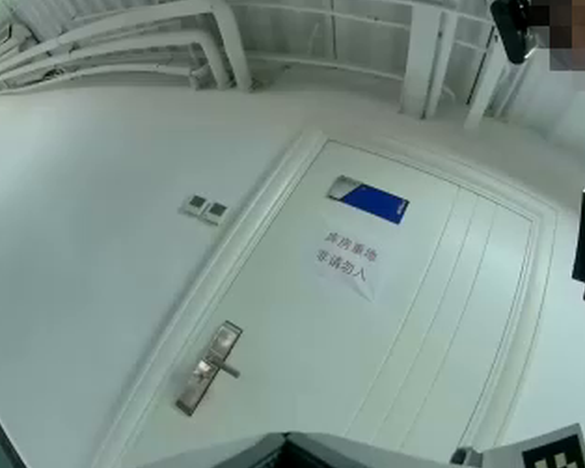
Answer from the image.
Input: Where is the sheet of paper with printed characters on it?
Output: It is on the door, below the sign plate.
Input: what is distance of the lock plate at <217, 370> to the camera
(Unit: meters) Roughly is fine.
Output: The camera is 0.79 m from the lock plate at <217, 370>.
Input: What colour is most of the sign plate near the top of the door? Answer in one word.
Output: Blue
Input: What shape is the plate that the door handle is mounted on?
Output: It is a long, narrow rectangle.
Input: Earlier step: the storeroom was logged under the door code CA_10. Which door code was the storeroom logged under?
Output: The storeroom was logged under door code CA_10.
Input: Tell me how far into the scene the point at <202, 213> sits, measured from the camera. (Unit: meters) Roughly is fine.
Output: That's 1.11 m.
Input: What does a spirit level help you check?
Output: Whether a surface is level or plumb
